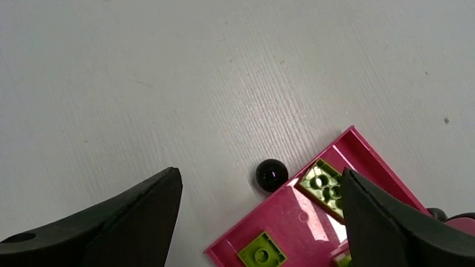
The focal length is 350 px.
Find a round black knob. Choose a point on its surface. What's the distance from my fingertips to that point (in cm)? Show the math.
Where the fingertips would meet: at (260, 177), depth ≈ 14.9 cm
Round black knob: at (271, 173), depth ≈ 31.4 cm
Forward = object depth - fingertip depth = 31.4 - 14.9 = 16.5 cm
Right of the fingertips ≈ 0.3 cm
Down from the fingertips ≈ 1.5 cm
Total distance = √(forward² + right² + down²) = √(16.5² + 0.3² + 1.5²) = 16.6 cm
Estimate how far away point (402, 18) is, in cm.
38.5
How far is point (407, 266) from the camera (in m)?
0.08
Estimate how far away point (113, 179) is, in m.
0.33
